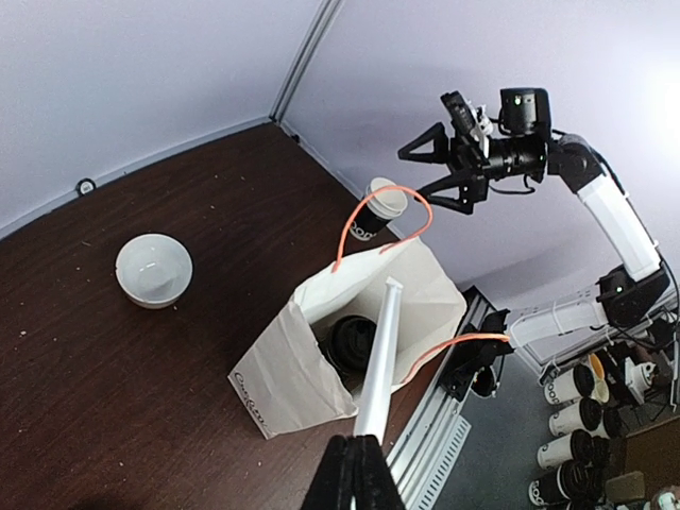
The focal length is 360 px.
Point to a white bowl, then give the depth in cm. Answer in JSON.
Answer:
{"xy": [153, 269], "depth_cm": 50.6}

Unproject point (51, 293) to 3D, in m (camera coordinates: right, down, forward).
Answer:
(-0.454, 0.043, 0.414)

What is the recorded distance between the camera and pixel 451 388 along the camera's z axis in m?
0.67

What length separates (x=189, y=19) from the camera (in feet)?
1.53

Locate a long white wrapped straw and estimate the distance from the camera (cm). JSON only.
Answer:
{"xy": [381, 356], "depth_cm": 15.2}

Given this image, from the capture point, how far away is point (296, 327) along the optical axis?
305 mm

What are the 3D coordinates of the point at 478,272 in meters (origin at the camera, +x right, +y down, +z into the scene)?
(0.325, 0.017, 0.863)

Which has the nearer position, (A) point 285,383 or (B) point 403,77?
(A) point 285,383

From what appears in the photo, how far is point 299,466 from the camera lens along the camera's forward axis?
46.8 cm

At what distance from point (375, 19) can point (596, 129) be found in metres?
0.52

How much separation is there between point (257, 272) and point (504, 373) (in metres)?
0.60

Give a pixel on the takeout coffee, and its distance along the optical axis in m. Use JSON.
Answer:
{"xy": [350, 342], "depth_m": 0.477}

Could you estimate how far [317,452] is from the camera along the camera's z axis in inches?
19.45

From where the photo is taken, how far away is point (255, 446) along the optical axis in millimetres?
457

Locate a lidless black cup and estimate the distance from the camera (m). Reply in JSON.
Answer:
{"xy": [374, 214], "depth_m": 0.719}

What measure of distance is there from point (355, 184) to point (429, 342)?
585 mm

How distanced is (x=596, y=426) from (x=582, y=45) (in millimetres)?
829

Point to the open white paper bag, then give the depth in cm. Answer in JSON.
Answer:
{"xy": [278, 371], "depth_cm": 35.8}

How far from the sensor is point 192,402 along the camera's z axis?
451mm

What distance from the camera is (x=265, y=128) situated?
85.7 cm

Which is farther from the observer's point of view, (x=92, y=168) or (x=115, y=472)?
(x=92, y=168)
